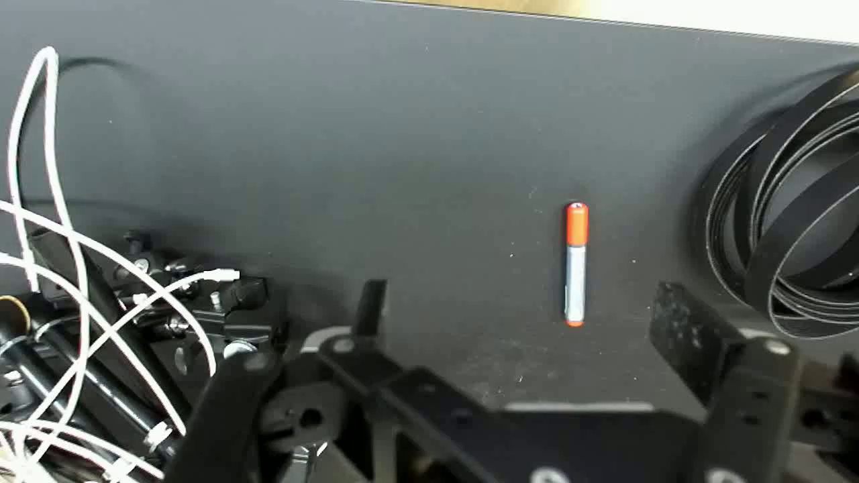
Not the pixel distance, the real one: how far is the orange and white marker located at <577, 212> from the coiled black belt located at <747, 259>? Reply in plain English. The distance is about 0.143m.
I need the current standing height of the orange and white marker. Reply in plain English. It's 0.017m tall.
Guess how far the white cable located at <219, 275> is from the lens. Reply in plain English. I'd estimate 0.465m.
